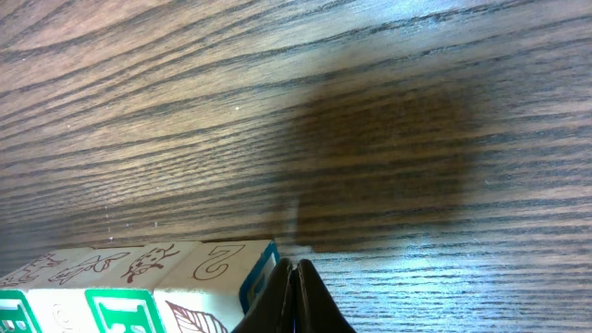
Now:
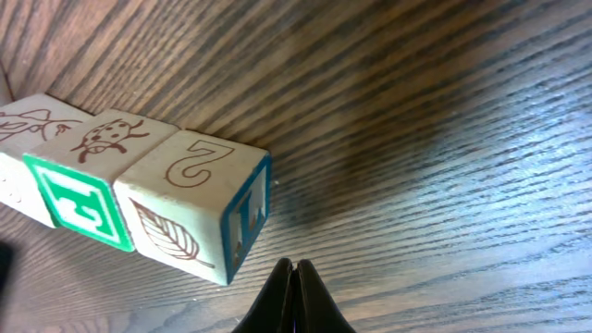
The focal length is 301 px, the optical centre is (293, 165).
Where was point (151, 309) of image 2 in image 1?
out of view
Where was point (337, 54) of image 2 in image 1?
[323, 229]
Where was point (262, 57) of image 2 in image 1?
[272, 210]
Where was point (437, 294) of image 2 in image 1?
out of view
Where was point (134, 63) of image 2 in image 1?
[170, 170]
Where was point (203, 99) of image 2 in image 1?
[213, 215]
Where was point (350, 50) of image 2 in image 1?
[332, 231]
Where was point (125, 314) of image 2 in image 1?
out of view
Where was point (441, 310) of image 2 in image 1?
out of view
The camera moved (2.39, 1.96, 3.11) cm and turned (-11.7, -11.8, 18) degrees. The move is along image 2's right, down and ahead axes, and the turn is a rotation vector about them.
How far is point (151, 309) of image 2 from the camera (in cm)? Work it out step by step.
Same point in image 1: out of view, so can't triangulate
Estimated depth ≈ 19.7 cm
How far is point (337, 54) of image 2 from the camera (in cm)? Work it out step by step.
Same point in image 1: (323, 229)
Lens distortion: small
With the camera's turn undone = (323, 229) rotated by (11.7, 11.8, -18) degrees = (395, 146)
Parallax in y = 146 − 54 = 92 px
Pixels from centre = 146 − 165 = -19 px
Depth = (focal length × move down − pixels from centre × move ahead) ÷ parallax = (301 × 1.96 − (-19) × 3.11) ÷ 92 = (589.96 − (-59.09)) ÷ 92 = 649.05 ÷ 92 = 7.1 cm
